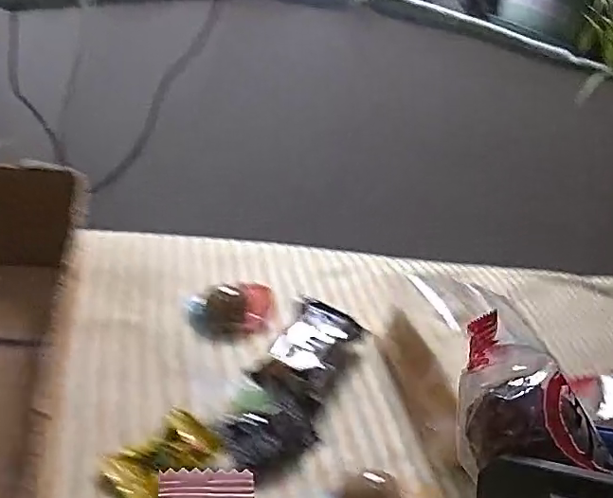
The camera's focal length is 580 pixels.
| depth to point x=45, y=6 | 22.2 inches. |
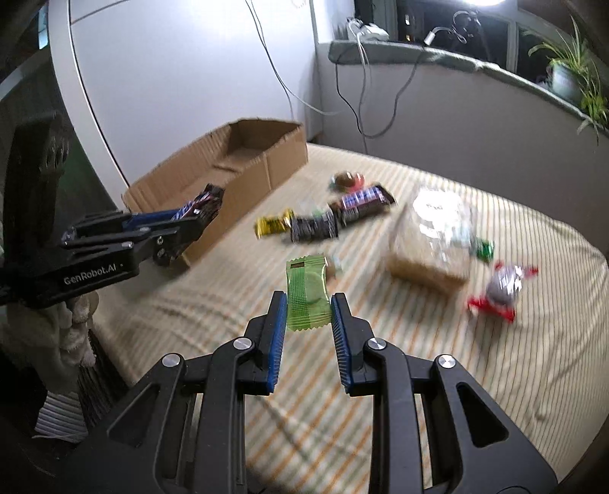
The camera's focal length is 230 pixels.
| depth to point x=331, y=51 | 20.0 inches. |
